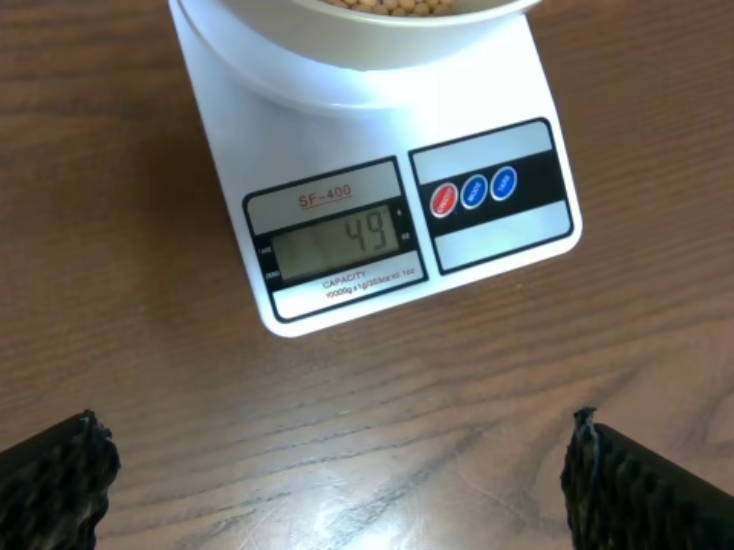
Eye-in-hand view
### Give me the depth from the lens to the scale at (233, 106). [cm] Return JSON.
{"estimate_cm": 19.9}

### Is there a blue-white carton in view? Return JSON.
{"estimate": false}

